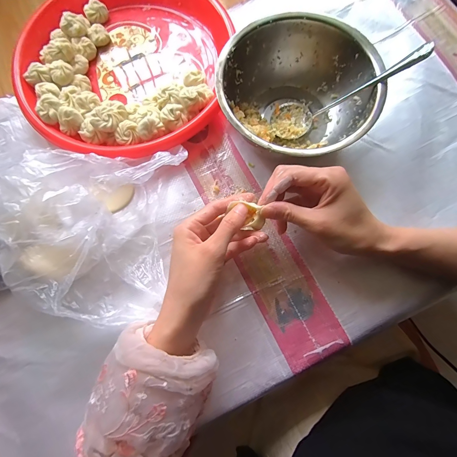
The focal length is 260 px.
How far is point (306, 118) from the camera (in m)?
0.29
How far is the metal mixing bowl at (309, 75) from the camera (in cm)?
32.3
